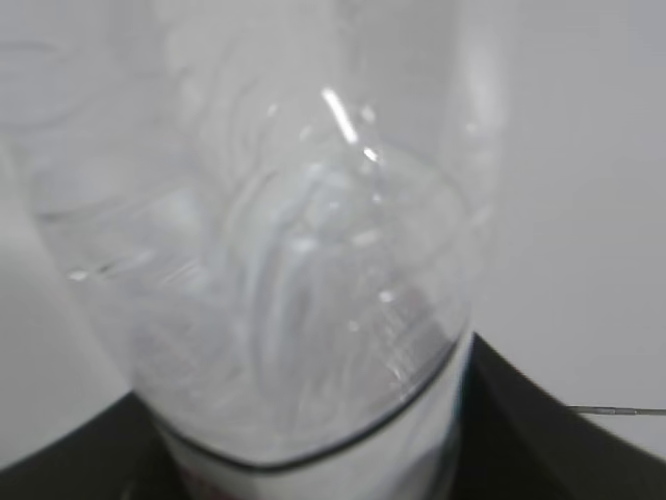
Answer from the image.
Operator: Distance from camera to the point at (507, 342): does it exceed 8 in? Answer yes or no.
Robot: Yes
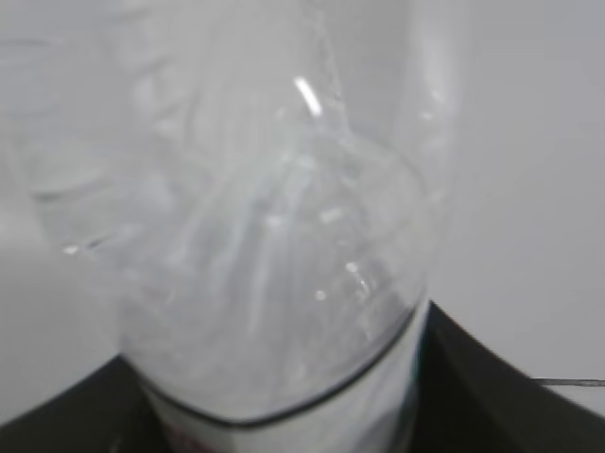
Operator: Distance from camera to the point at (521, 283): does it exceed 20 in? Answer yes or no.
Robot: No
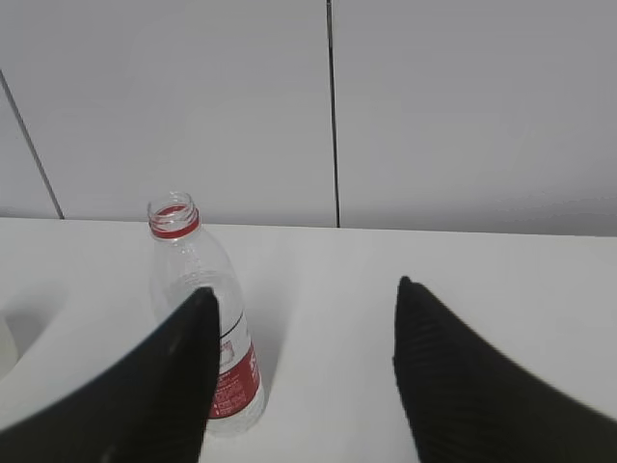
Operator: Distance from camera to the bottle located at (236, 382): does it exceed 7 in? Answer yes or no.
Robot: Yes
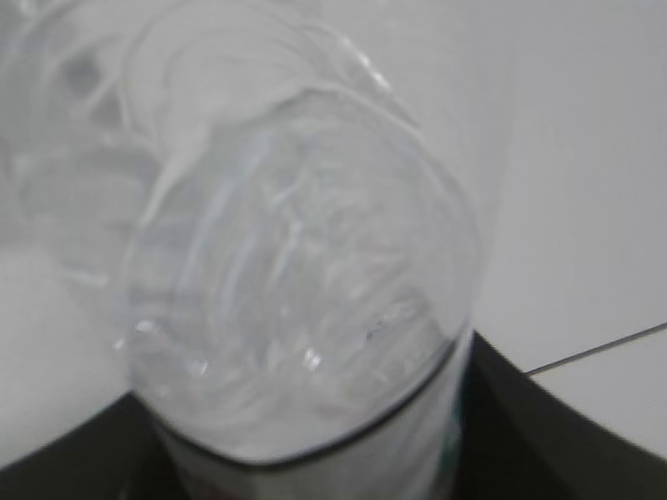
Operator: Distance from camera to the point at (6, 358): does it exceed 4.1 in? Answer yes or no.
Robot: Yes
